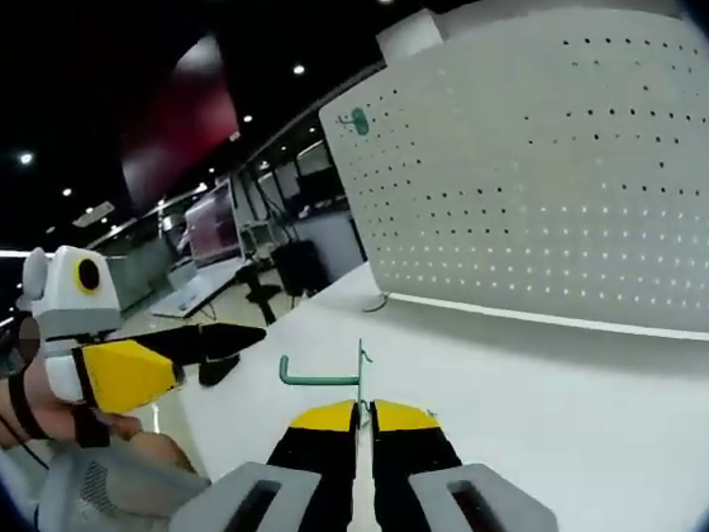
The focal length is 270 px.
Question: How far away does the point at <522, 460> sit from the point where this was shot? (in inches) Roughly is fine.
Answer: 6 inches

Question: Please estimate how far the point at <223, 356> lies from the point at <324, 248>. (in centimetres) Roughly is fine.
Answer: 252 centimetres

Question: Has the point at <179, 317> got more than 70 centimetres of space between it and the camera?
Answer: Nope

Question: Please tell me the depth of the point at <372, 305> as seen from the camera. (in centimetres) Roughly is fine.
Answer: 50 centimetres

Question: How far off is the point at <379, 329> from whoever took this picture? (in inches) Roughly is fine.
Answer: 17 inches

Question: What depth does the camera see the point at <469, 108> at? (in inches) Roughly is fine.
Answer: 10 inches

